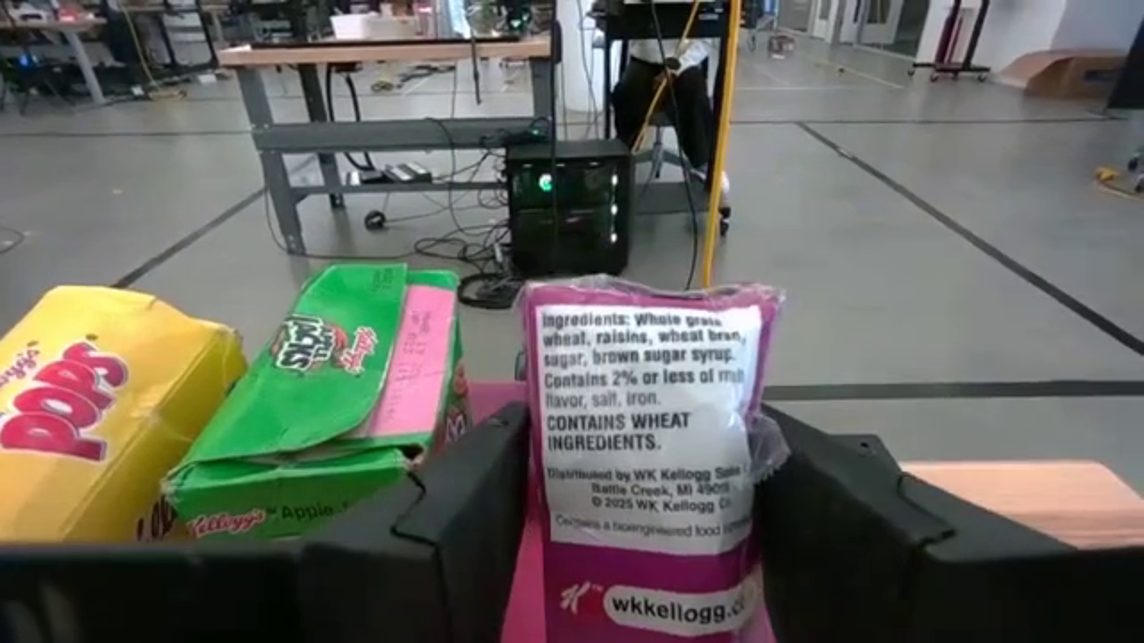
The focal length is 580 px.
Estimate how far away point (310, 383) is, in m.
0.11
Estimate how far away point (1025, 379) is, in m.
1.67
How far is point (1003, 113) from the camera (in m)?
4.53
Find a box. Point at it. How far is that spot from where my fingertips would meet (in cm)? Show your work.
Where the fingertips would meet: at (630, 422), depth ≈ 10.9 cm
Box: at (347, 400), depth ≈ 10.7 cm
Forward = object depth - fingertip depth = 10.7 - 10.9 = -0.2 cm
Right of the fingertips ≈ -5.3 cm
Down from the fingertips ≈ -0.4 cm
Distance = √(forward² + right² + down²) = √((-0.2)² + (-5.3)² + (-0.4)²) = 5.3 cm
